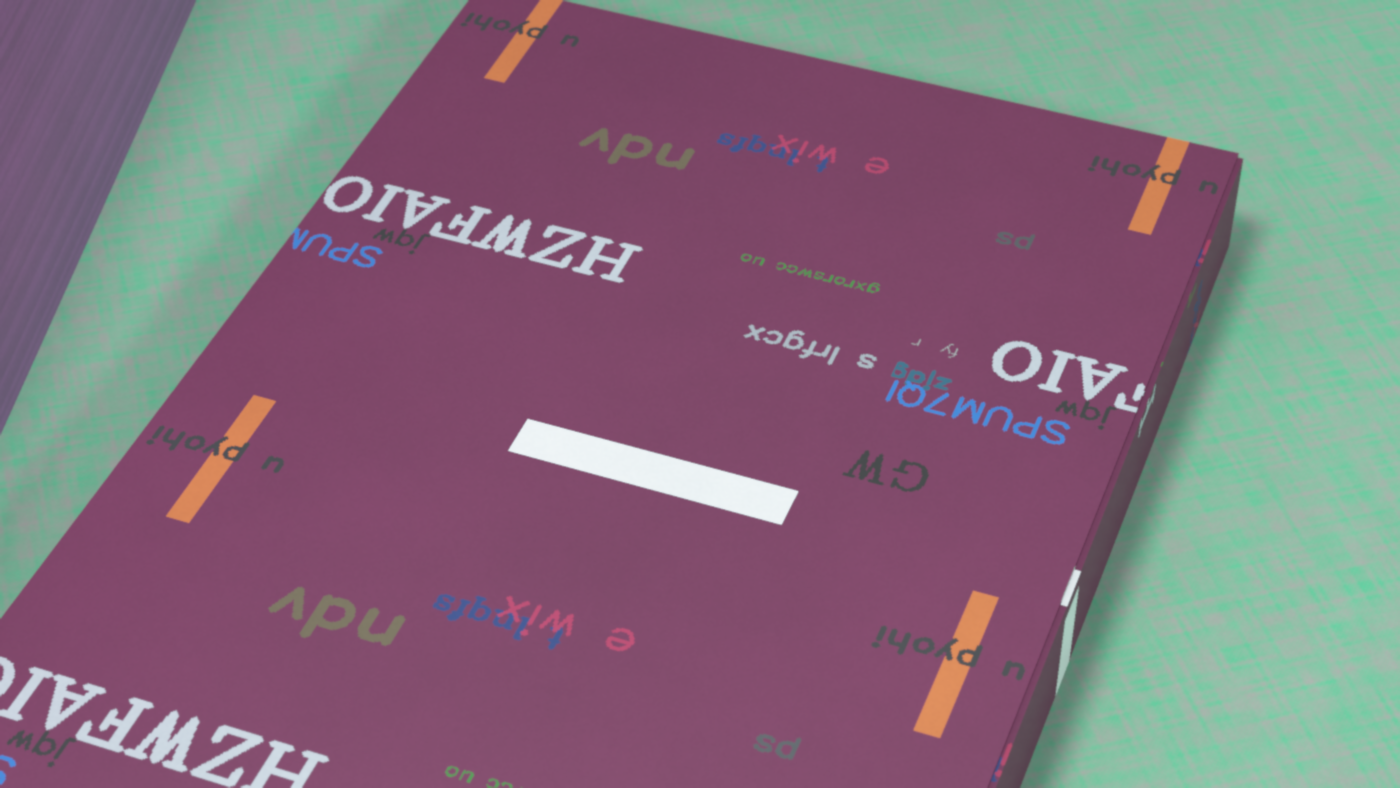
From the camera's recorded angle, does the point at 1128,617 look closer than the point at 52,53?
Yes

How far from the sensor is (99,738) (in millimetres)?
439

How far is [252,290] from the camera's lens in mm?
515

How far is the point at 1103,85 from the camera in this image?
0.597 metres

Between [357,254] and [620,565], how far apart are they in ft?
0.297

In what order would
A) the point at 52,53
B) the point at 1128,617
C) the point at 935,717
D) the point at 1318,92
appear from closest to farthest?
the point at 935,717
the point at 1128,617
the point at 52,53
the point at 1318,92

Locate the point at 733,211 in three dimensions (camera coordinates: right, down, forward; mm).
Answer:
(6, -33, 531)

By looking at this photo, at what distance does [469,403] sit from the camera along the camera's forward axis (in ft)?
1.619

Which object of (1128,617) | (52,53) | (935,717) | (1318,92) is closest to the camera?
(935,717)

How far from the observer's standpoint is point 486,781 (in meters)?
0.433

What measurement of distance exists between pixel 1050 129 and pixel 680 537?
0.418ft

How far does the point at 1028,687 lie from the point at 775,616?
4.1 centimetres

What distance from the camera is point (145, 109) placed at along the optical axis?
58.8cm

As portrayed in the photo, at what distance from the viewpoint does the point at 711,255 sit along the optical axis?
0.522 m

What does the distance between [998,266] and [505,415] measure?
94 mm

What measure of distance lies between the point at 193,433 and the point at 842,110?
143mm

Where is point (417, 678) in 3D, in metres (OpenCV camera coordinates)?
(-0.043, 0.044, 0.448)

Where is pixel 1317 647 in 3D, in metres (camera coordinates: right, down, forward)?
(0.102, 0.042, 0.483)

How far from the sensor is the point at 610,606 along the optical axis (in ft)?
1.506

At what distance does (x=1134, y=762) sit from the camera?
0.465m

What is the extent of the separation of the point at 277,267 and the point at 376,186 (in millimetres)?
28

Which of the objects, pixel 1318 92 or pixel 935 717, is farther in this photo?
pixel 1318 92

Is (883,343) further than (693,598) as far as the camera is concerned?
Yes
